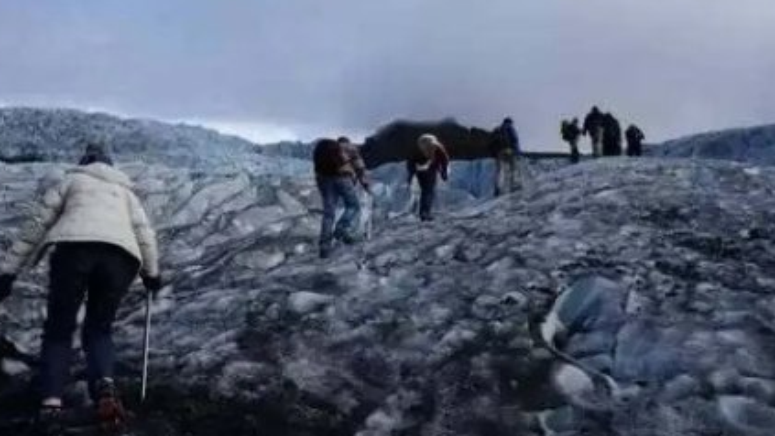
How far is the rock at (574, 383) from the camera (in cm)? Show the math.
Edges: (552, 381), (593, 381)
Real size ≈ 29.8 cm
Size in the image = 593 - 552 = 41 px
Focal length ≈ 1030 px
Distance from the camera = focal length * real size / size in the image = 1030 * 29.8 / 41 = 748.6 cm
